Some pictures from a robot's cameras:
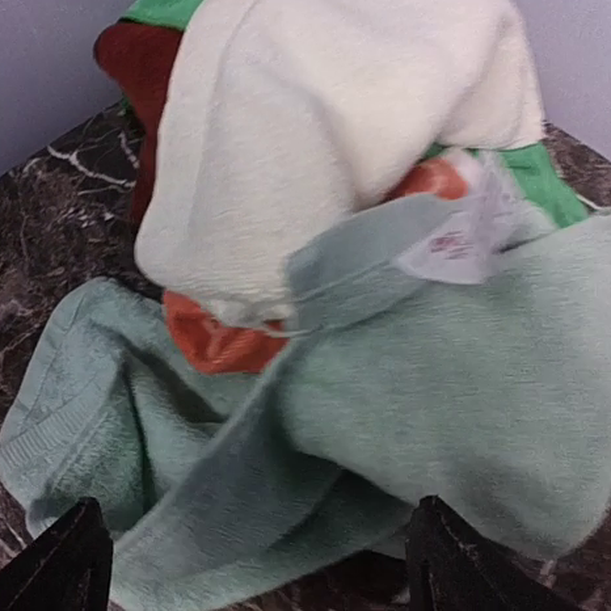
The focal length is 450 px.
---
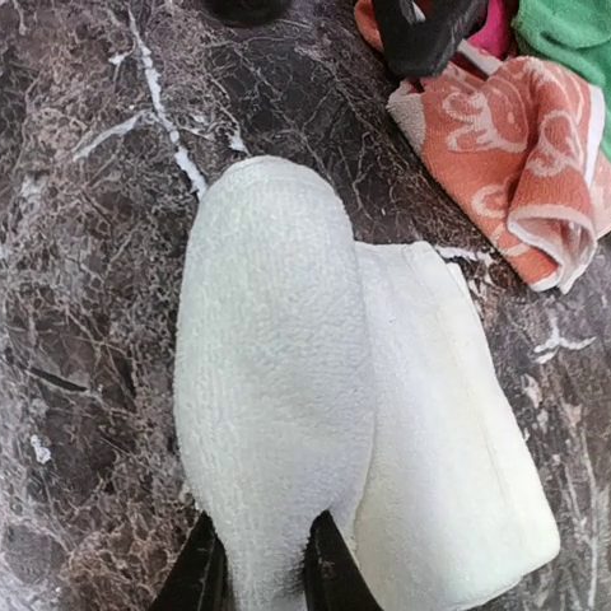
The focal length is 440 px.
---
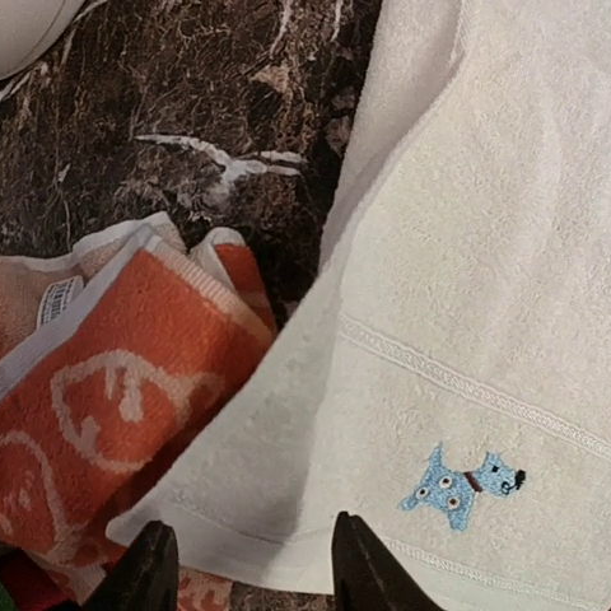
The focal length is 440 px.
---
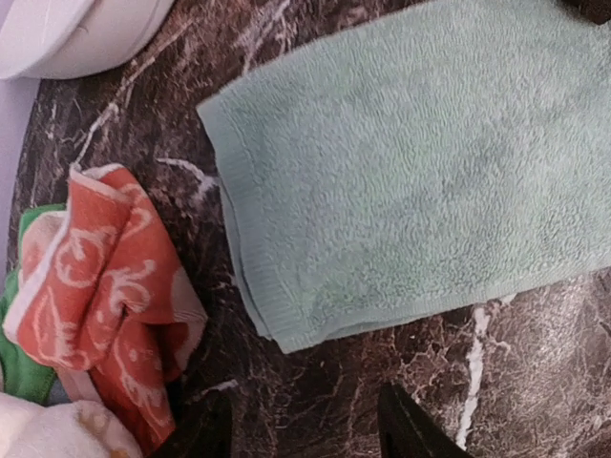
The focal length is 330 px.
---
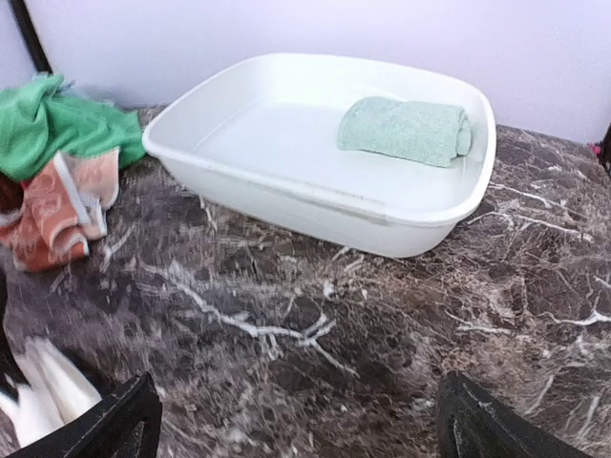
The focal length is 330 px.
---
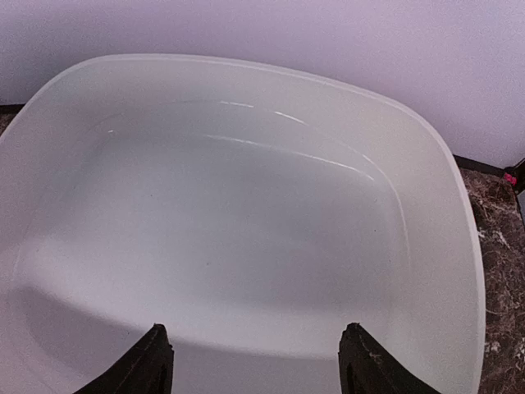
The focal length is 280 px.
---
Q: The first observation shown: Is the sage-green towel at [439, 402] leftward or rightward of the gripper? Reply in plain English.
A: Right.
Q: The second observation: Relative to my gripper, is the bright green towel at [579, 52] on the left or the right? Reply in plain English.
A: Should be right.
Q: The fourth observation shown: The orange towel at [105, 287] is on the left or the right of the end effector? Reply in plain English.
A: From what I can see, left.
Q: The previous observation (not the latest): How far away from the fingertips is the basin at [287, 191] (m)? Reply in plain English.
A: About 0.172m from the basin at [287, 191].
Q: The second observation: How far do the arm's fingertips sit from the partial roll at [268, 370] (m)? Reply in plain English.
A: Something like 0.041m.
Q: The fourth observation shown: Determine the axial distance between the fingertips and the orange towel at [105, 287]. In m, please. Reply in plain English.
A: 0.068m ahead.
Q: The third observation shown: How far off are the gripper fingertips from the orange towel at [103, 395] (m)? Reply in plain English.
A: The gap is 0.058m.
